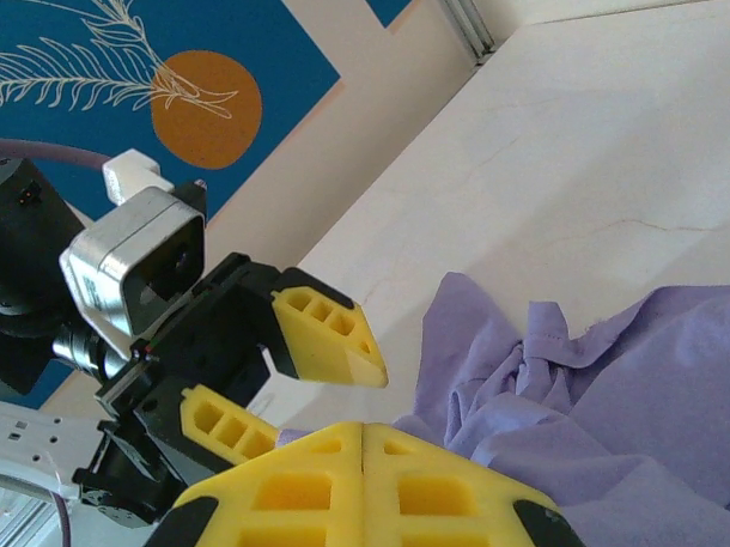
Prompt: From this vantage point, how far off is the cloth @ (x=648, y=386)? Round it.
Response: Around 0.27 m

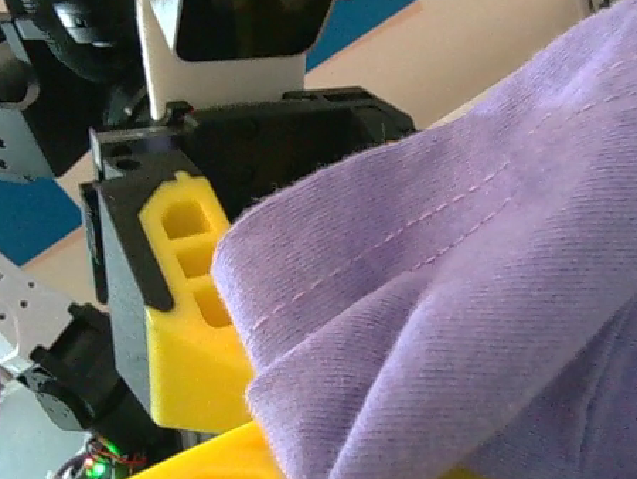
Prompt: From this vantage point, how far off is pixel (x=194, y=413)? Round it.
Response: Around 0.12 m

